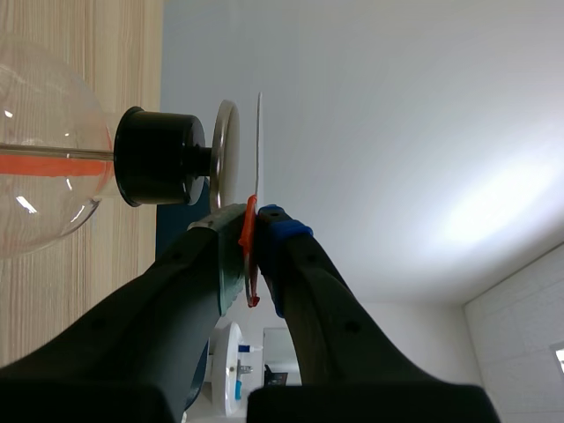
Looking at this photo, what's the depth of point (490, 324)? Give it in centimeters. 248.2 cm
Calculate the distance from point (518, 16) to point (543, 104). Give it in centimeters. 37.3 cm
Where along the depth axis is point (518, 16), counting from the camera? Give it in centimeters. 89.2 cm
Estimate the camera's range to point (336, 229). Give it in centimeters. 183.7 cm
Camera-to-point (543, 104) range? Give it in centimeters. 112.8 cm
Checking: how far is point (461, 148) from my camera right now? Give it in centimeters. 130.4 cm
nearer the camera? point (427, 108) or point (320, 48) Point (320, 48)
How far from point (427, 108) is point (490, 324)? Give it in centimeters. 204.4 cm
